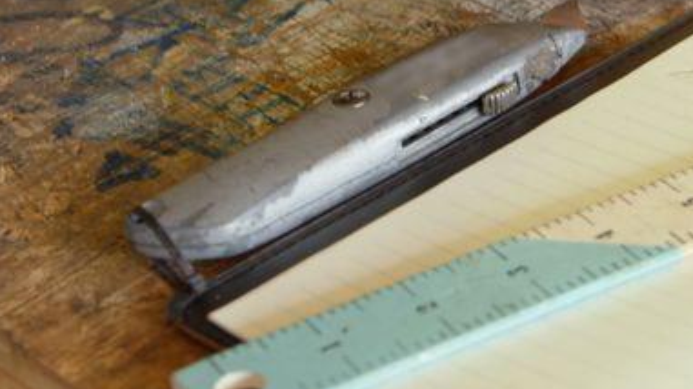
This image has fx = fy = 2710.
* **measured distance the metal utility knife body at (355, 137) to the green plastic ruler at (675, 215):** 91 millimeters.
* **the green plastic ruler at (675, 215) depth:** 689 millimeters.
* **the metal utility knife body depth from viewpoint:** 721 millimeters.
